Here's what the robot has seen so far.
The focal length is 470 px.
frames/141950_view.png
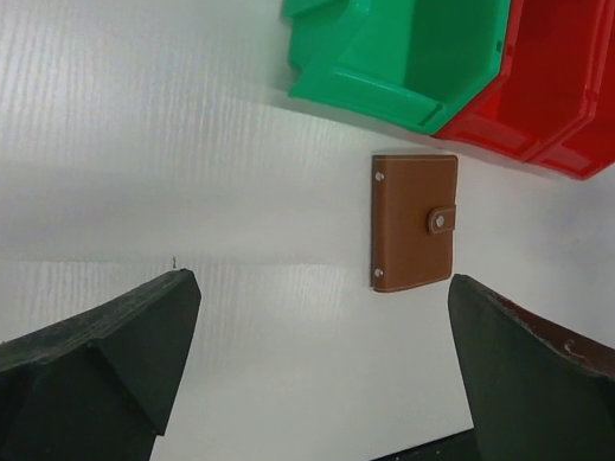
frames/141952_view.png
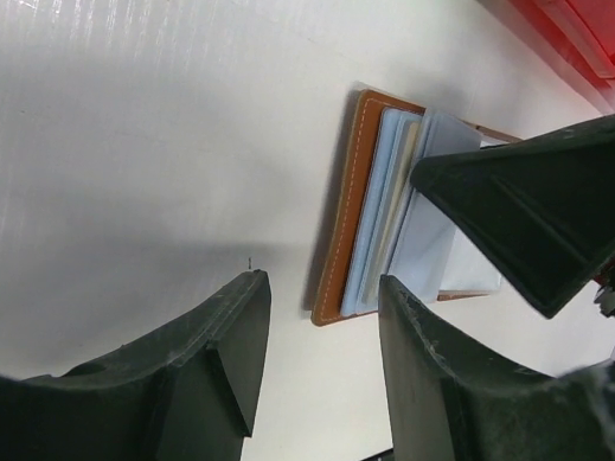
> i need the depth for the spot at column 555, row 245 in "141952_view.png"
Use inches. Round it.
Roughly 6in
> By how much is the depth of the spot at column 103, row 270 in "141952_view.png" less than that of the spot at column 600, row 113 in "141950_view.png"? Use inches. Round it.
11in
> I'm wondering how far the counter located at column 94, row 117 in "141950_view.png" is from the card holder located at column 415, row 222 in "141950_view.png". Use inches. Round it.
Roughly 9in
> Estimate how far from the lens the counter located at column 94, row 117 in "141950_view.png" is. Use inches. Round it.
Roughly 9in
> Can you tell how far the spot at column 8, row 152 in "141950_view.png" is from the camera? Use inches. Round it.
Roughly 9in
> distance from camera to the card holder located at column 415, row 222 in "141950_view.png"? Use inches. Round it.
Roughly 14in
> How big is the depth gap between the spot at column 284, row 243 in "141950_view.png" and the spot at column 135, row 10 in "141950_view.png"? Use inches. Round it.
Roughly 3in
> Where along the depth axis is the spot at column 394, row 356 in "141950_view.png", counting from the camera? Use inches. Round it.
Roughly 15in
